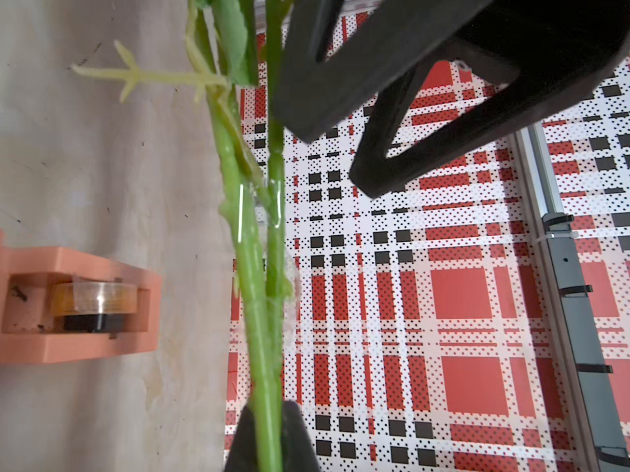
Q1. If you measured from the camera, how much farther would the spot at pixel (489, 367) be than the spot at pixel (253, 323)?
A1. Estimated 392 mm.

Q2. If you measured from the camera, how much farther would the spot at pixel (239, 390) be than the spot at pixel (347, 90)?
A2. Estimated 415 mm.

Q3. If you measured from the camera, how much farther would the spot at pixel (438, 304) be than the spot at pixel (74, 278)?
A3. Estimated 372 mm.

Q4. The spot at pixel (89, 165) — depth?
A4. It's roughly 210 mm from the lens.

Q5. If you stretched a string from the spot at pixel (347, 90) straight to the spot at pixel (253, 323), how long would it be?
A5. About 56 mm, straight-line.

